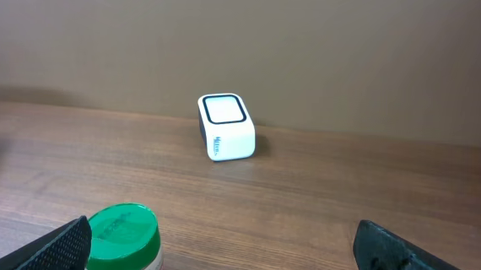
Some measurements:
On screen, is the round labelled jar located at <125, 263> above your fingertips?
No.

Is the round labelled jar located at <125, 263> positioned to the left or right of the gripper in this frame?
With respect to the fingers, the round labelled jar located at <125, 263> is located on the left.

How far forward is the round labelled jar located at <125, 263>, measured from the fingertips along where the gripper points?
Depth-wise, along the approach, the round labelled jar located at <125, 263> lies in front of the fingers by 2.5 inches.

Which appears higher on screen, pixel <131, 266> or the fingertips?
In the camera image, the fingertips appear higher than pixel <131, 266>.

